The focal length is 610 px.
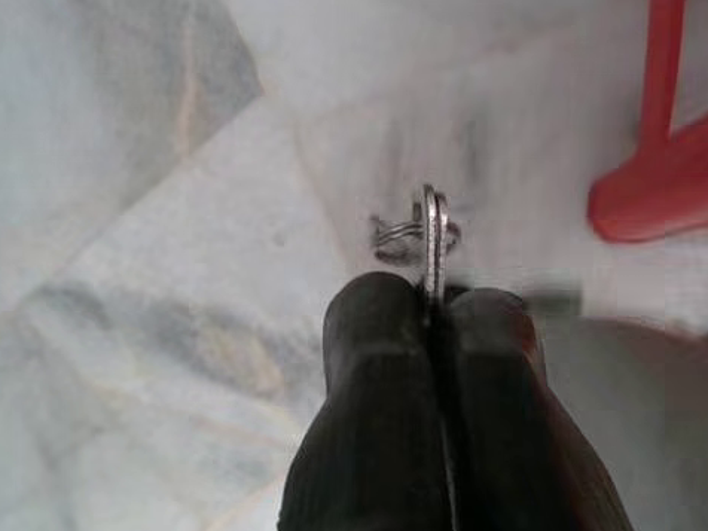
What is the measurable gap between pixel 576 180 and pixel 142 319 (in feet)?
1.59

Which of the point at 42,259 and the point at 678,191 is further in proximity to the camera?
the point at 42,259

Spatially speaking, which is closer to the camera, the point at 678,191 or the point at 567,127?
the point at 678,191

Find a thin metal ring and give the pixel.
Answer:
(424, 229)

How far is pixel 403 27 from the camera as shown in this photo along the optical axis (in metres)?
0.64

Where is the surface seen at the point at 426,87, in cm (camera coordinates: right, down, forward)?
(7.5, -18.6, 63.6)

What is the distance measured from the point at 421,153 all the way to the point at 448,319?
566 millimetres

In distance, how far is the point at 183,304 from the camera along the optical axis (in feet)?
2.17

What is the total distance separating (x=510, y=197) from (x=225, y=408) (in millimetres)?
378

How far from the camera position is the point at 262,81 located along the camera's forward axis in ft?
2.15

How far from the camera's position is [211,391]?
65.5 cm

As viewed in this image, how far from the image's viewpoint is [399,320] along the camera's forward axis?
0.08m

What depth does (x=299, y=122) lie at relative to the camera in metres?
0.65

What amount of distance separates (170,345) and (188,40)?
328mm

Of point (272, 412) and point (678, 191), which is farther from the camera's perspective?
point (272, 412)

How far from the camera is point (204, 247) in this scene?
658 mm

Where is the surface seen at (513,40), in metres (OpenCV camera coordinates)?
(0.165, -0.232, 0.627)

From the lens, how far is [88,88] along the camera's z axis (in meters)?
0.68
